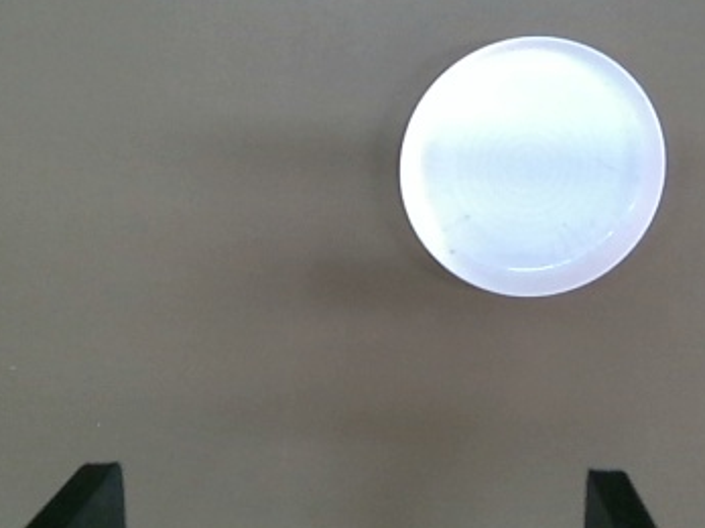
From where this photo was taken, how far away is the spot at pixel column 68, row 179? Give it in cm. The depth is 58.4 centimeters.
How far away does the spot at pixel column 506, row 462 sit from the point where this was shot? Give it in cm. 62.7 centimeters or so.
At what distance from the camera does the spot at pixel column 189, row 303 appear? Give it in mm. Close to 605 millimeters.
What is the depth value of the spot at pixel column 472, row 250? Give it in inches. Roughly 22.3 inches.
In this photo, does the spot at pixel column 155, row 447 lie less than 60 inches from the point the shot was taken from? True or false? True.
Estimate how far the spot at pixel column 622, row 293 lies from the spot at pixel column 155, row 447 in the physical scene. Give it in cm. They're about 38.2 centimeters apart.
